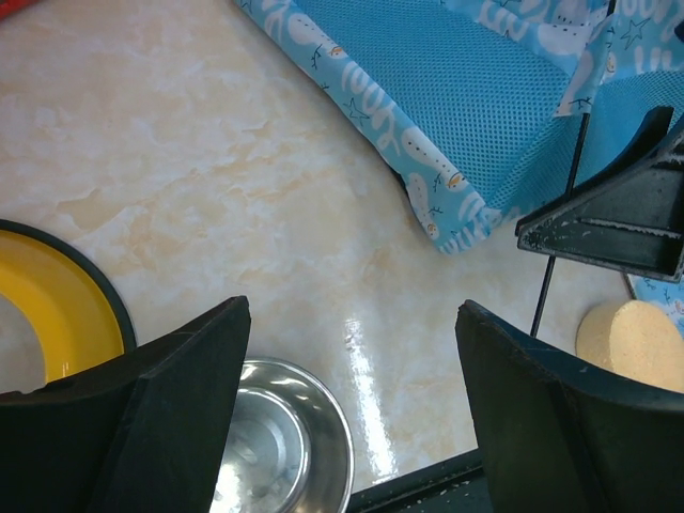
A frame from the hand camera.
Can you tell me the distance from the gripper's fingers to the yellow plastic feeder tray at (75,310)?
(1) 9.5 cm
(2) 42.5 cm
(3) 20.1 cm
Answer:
3
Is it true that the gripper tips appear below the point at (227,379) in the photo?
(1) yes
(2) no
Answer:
2
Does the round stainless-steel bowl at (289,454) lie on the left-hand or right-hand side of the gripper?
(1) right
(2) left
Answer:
2
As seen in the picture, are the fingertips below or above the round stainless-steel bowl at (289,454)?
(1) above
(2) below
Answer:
1
